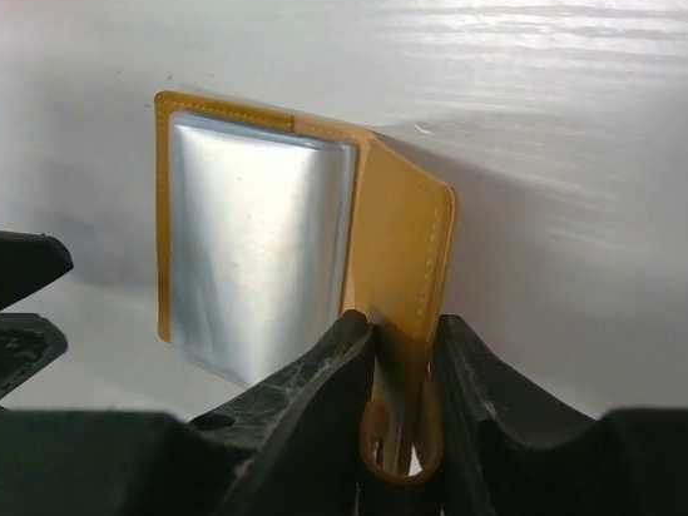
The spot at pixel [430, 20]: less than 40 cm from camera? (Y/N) Y
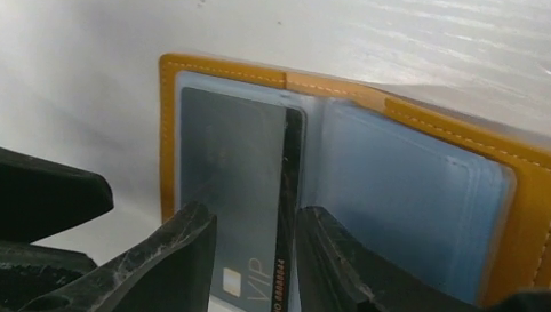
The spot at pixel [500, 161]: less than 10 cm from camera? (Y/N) N
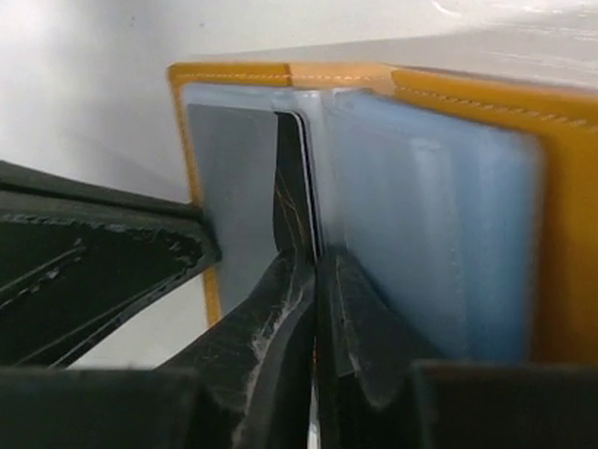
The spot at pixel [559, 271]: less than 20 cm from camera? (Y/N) Y
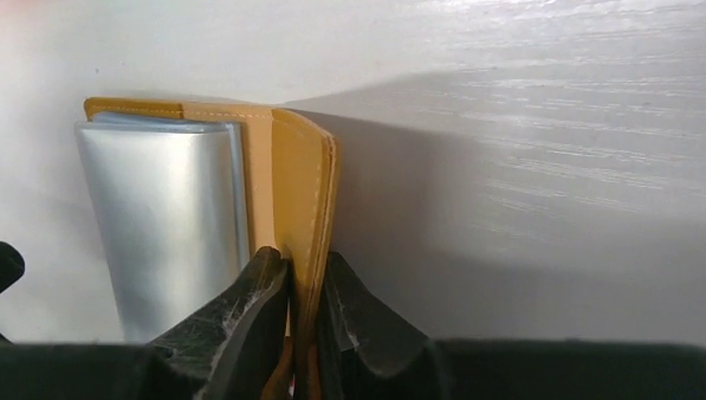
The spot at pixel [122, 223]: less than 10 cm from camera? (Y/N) N
